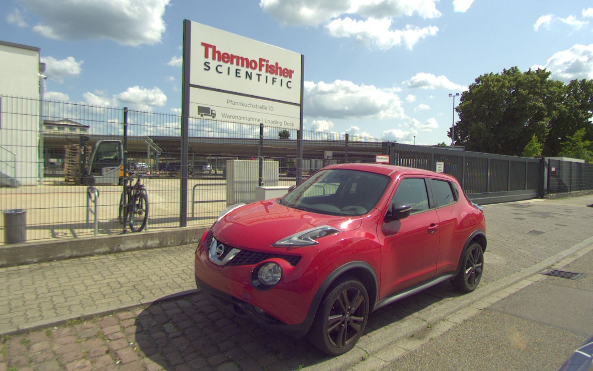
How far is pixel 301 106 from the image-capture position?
927cm

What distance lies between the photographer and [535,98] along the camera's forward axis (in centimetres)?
3728

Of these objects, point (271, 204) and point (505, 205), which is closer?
point (271, 204)

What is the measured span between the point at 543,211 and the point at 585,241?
4841 mm

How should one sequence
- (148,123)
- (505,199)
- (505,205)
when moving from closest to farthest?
(148,123)
(505,205)
(505,199)

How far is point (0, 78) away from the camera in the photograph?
1400 cm

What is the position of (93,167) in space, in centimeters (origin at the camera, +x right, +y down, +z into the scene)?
(-910, -79, 1606)

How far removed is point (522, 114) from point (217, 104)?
39363 mm

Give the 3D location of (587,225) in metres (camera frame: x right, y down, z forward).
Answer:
(8.30, 1.11, 10.16)

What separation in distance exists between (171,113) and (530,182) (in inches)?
742

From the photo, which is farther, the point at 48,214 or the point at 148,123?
the point at 48,214

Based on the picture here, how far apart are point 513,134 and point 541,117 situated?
4721mm

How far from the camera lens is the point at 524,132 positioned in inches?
1552

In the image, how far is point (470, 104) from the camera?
1600 inches

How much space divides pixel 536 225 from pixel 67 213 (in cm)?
1183

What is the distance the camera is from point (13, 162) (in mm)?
14378

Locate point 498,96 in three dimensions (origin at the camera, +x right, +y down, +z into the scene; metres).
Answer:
(22.17, -9.40, 38.80)

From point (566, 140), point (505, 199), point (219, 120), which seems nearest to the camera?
point (219, 120)

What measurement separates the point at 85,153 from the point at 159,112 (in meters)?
16.5

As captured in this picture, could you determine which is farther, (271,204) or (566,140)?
(566,140)

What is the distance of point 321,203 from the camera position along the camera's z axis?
3817 millimetres

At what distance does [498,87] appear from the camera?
38200 millimetres

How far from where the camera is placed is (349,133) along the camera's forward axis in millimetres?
8754
